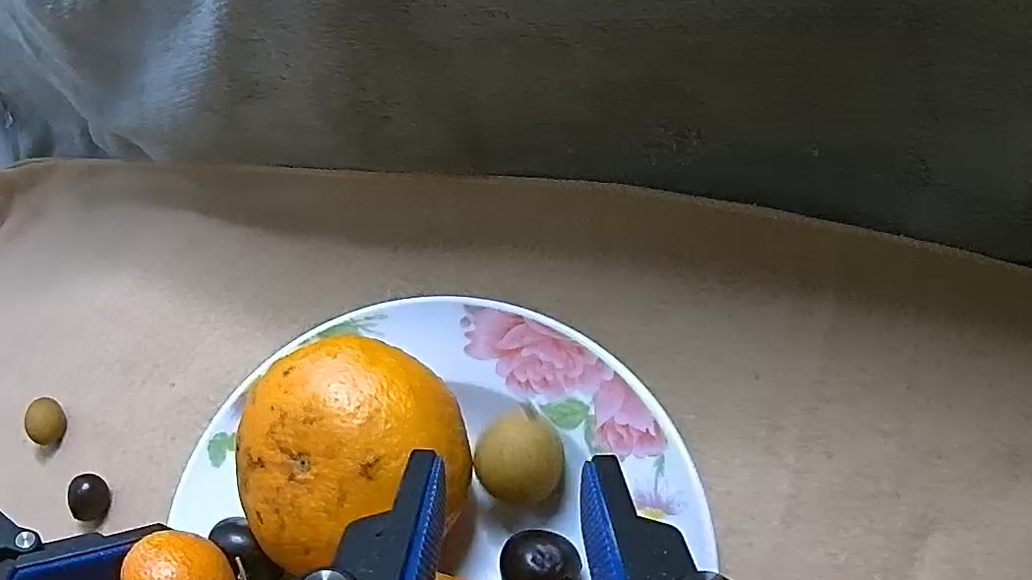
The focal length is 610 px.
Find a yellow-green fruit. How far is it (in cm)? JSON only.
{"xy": [517, 456], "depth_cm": 16.4}
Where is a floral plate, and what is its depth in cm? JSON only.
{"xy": [602, 364], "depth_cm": 17.4}
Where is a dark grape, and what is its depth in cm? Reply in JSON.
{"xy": [89, 494], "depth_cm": 22.2}
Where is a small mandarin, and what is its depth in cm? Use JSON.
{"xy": [177, 578], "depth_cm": 12.3}
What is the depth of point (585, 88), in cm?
18.1
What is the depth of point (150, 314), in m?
0.282
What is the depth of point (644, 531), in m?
0.094
